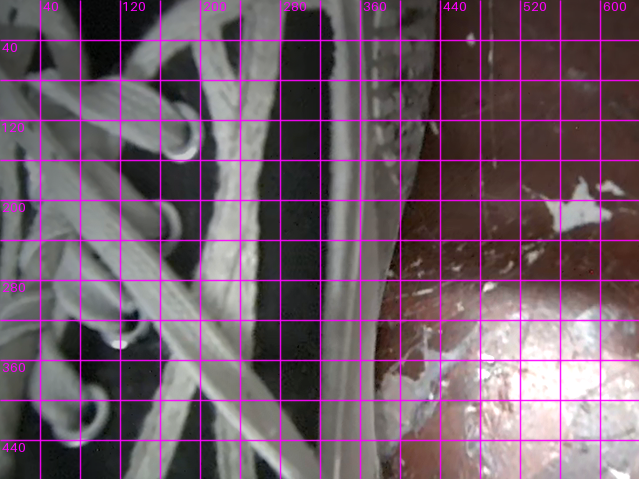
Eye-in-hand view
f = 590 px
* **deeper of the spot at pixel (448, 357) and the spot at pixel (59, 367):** The spot at pixel (448, 357)
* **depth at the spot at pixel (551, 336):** 12 cm
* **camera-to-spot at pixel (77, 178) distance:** 10 cm
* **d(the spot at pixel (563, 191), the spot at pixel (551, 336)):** 3 cm
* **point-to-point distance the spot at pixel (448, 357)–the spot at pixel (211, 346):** 6 cm
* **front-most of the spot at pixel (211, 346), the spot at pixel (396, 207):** The spot at pixel (211, 346)
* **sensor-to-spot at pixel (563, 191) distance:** 11 cm
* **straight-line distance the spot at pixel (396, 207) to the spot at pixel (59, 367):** 6 cm
